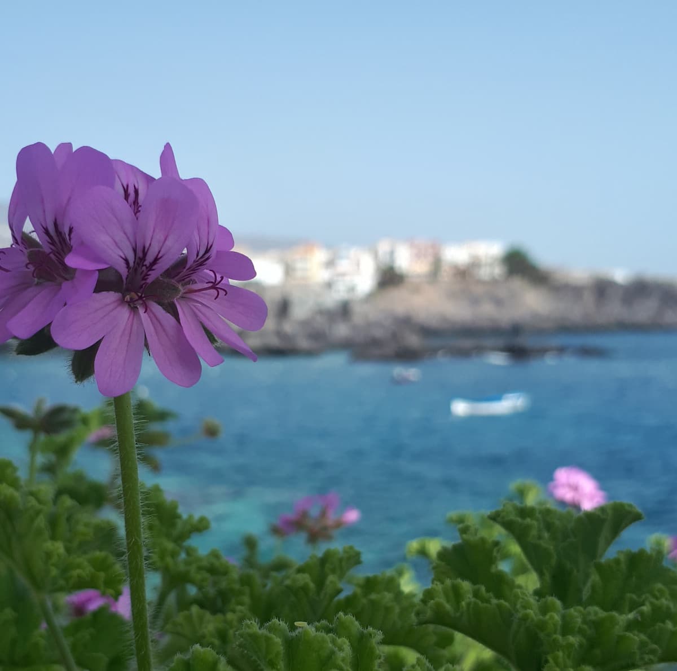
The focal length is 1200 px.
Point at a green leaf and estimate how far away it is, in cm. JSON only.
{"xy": [564, 542], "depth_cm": 42.8}
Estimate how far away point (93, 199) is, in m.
0.42
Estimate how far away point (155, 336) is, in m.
0.42
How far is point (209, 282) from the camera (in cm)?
41.9
